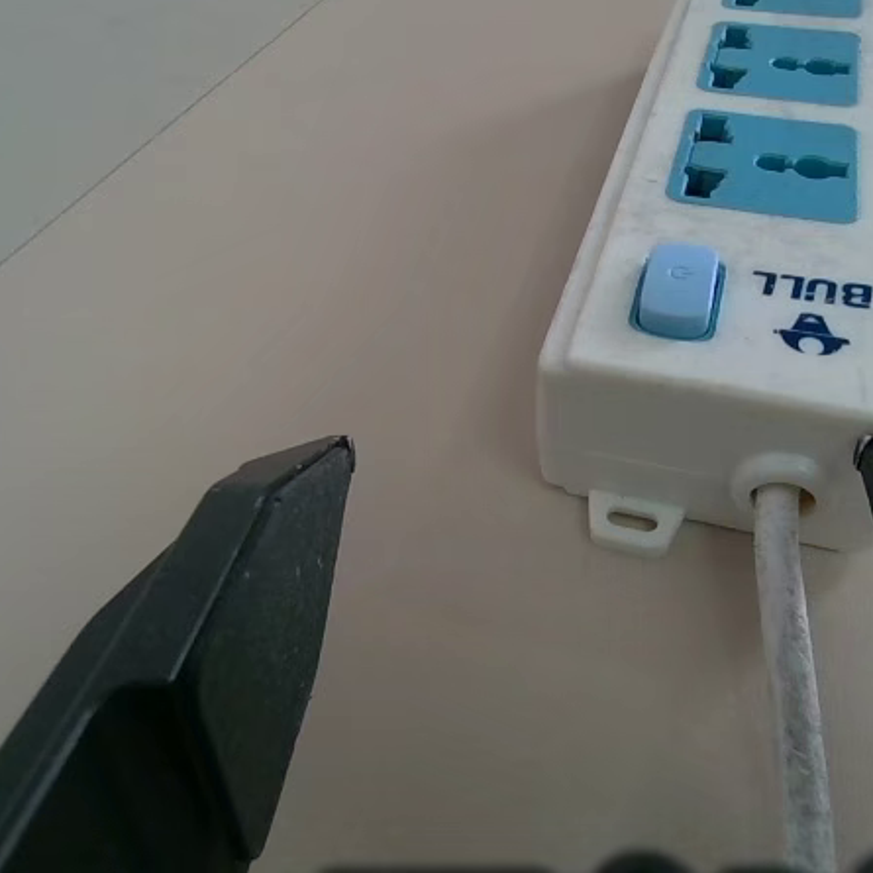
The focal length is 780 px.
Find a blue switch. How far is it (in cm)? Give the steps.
Pixel: (681, 283)
Edges: (640, 284), (719, 298)
Span in pixels = √((719 − 640)² + (298 − 284)²) = 80 px
Real span ≈ 1.2 cm
Distance = focal length × real span / span in pixels = 780 × 1.2 / 80 = 11.7 cm
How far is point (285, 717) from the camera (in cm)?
7.6
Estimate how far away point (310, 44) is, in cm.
26.9
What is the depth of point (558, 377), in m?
0.117
